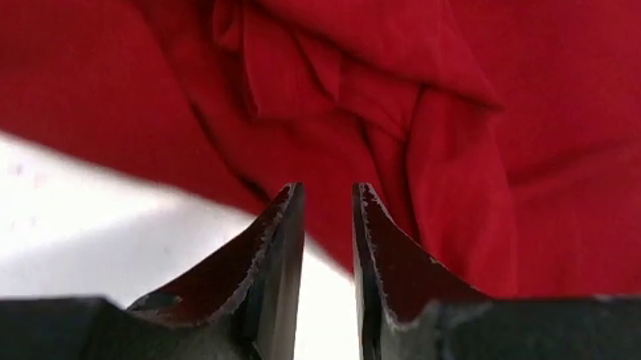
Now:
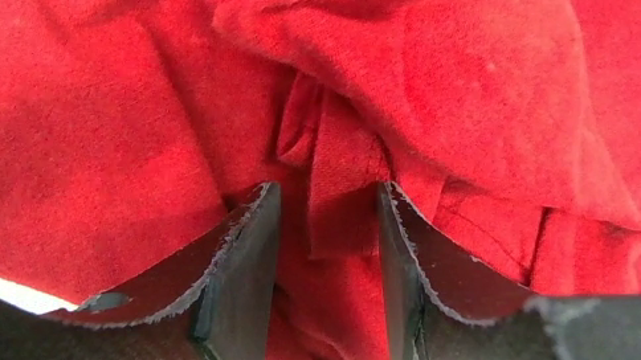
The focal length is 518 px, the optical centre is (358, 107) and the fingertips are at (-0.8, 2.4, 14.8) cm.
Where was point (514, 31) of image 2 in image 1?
out of view
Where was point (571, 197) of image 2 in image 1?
[440, 76]
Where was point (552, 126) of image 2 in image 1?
[415, 17]
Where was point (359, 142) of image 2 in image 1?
[274, 33]
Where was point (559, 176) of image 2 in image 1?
[428, 58]
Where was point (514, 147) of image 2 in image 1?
[390, 34]
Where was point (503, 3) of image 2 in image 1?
out of view
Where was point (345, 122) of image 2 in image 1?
[260, 17]
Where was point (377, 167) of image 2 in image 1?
[288, 53]
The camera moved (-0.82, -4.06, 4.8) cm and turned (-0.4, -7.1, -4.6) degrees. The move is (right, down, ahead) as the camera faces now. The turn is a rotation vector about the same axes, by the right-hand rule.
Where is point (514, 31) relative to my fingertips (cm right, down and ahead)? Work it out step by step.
Match in image 1: out of view, so can't triangulate
Estimated depth ~ 15.2 cm
Right of the camera = (x - centre x) * depth / focal length = (514 - 358) * 15.2 / 518 = 4.6 cm
Down from the camera = (y - centre y) * depth / focal length = (31 - 107) * 15.2 / 518 = -2.2 cm
Offset = (right, down, depth) - fingertips = (4.6, -2.2, 15.2) - (-0.8, 2.4, 14.8) = (5.4, -4.6, 0.4) cm
If I closed now, would that point be between the fingertips? no
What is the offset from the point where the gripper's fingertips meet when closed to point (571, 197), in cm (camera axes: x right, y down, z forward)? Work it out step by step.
Match in image 1: (440, 76)
Lens distortion: small
With the camera's turn undone = (440, 76) rotated by (0.4, 7.1, 4.6) degrees = (510, 81)
Shift in y = 81 - 197 = -116 px
Pixels from centre = 81 - 107 = -26 px
Depth = (focal length * move down - pixels from centre * move ahead) / shift = (518 * (-4.06) - (-26) * 4.8) / (-116) = (-2103.08 - (-124.8)) / (-116) = -1978.28 / (-116) = 17.1 cm
Right of the camera = (x - centre x) * depth / focal length = (571 - 358) * 17.1 / 518 = 7.0 cm
Down from the camera = (y - centre y) * depth / focal length = (197 - 107) * 17.1 / 518 = 3.0 cm
Offset = (right, down, depth) - fingertips = (7.0, 3.0, 17.1) - (-0.8, 2.4, 14.8) = (7.8, 0.6, 2.3) cm
If I closed now, would that point be between the fingertips? no
